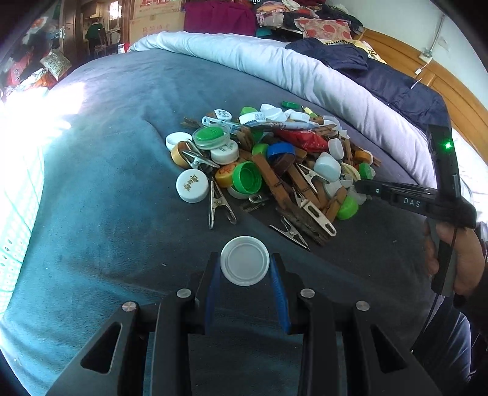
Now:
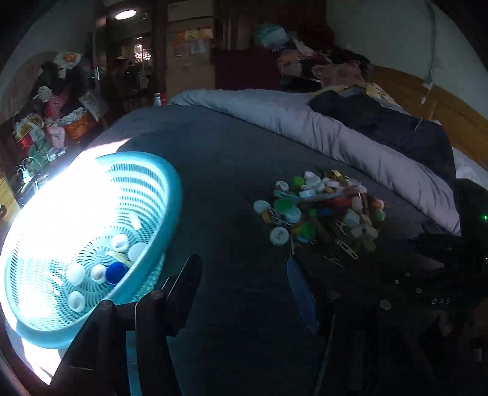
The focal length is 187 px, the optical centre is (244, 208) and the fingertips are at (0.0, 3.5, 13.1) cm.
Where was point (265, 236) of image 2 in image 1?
[171, 186]
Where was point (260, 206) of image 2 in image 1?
[174, 140]
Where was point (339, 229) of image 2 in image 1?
[306, 181]
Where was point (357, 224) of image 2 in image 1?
[336, 176]
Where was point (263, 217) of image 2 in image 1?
[173, 156]
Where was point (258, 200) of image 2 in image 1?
[175, 132]
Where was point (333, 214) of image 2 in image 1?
[296, 154]
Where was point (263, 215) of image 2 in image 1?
[172, 152]
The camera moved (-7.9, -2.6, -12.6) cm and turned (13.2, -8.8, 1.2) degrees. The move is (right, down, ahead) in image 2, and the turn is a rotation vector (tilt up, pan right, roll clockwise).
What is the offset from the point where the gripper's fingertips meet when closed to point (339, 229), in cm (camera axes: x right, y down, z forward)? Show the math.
Match in image 1: (306, 181)
Lens distortion: too large to triangulate
Estimated depth ~ 31.0 cm
Right of the camera ~ 17.5 cm
Down from the camera ~ 3.9 cm
From the fingertips = (right, down, depth) - fingertips = (17.5, 3.9, 31.0) - (0.0, 3.5, 13.1) = (17.5, 0.4, 17.9) cm
Would closing now pinch that exact spot? no
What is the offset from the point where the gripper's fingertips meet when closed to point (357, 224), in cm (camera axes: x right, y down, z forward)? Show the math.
Match in image 1: (336, 176)
Lens distortion: too large to triangulate
Estimated depth ~ 29.4 cm
Right of the camera ~ 20.6 cm
Down from the camera ~ 2.9 cm
From the fingertips = (right, down, depth) - fingertips = (20.6, 2.9, 29.4) - (0.0, 3.5, 13.1) = (20.6, -0.6, 16.3) cm
Would closing now pinch that exact spot? no
